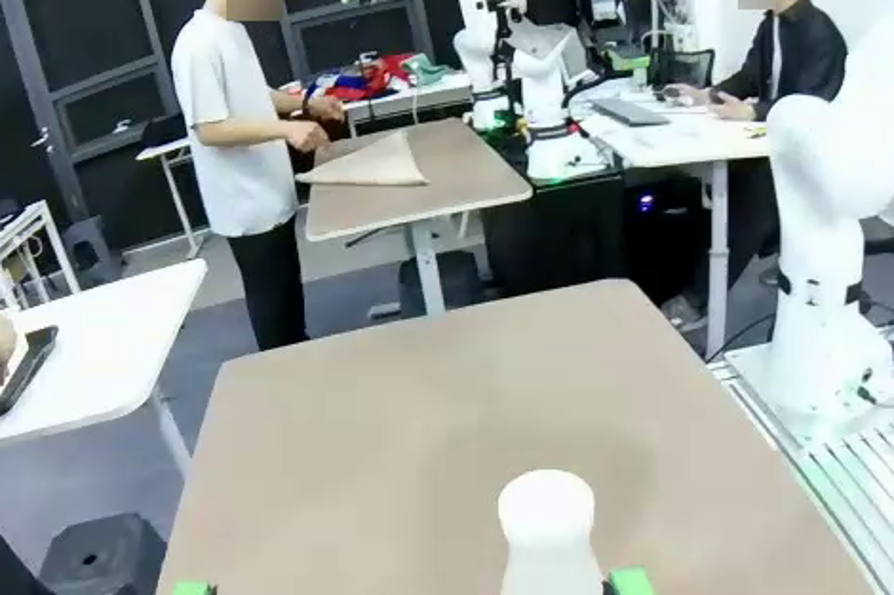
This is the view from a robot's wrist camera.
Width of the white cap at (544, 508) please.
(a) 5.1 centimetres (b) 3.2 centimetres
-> a
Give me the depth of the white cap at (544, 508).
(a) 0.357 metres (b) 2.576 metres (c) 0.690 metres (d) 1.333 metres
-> a
